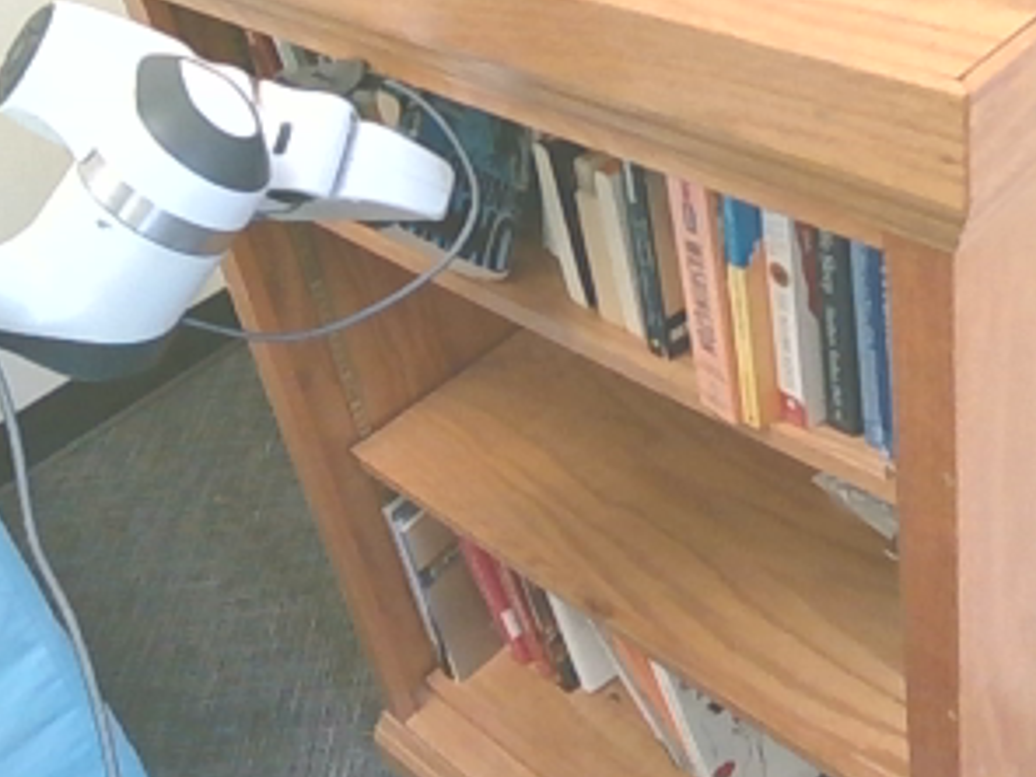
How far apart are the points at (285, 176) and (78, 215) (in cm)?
13.2
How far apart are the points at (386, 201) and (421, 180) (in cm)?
2.8
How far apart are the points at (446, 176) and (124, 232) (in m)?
0.21
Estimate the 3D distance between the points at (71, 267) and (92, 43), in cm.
12.6
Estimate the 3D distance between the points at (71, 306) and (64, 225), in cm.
4.3
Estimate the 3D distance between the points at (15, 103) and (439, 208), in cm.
25.1
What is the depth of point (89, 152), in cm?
73.7
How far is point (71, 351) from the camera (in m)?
0.75
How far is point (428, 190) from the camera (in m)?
0.86
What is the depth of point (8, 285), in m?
0.73
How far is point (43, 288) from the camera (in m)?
0.74
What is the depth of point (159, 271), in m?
0.74
